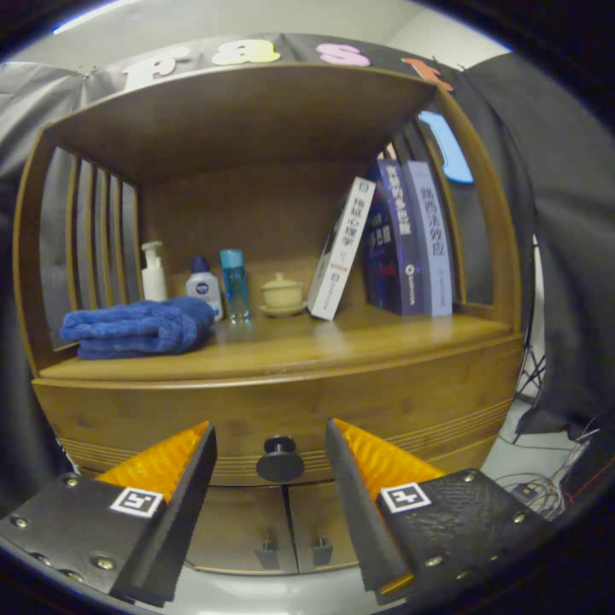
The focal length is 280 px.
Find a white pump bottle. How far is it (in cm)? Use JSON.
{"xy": [154, 272], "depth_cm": 48.5}
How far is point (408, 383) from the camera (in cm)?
21.5
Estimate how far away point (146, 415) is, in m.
0.219
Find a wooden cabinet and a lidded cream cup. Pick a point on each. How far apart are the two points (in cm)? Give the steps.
Wooden cabinet: pixel (130, 418), depth ≈ 22.0 cm
Lidded cream cup: pixel (283, 293), depth ≈ 45.7 cm
Offset across the image ≈ 21.5 cm
Depth offset = 45.7 − 22.0 = 23.7 cm
Straight-line distance = √(offset across the image² + depth offset²) = √(21.5² + 23.7²) = 32.0 cm
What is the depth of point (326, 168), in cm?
52.0
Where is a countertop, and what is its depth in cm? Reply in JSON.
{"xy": [317, 342], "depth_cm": 28.5}
